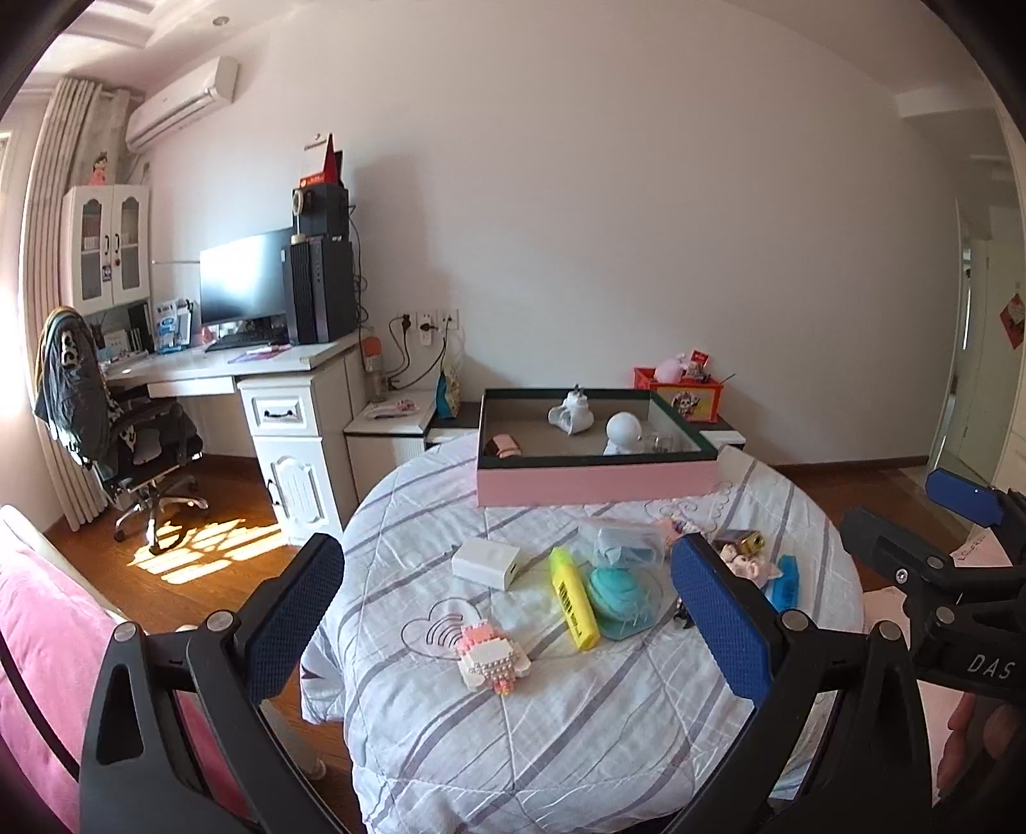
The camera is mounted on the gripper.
> With x counting up from the image's left edge, would assigning the monitor's x to the white block at (x=489, y=562) by mistake give an x that is too small or too large?
too small
> Would panning the wrist camera slightly left bring the monitor nearer the image centre?
yes
> If the gripper always grabs whichever remaining object is closest to the camera, would it grab the monitor earlier than the white block at (x=489, y=562)?
no
> Taking image rows numbered from the top, is the row of the monitor minus the row of the white block at (x=489, y=562) negative or positive?
negative
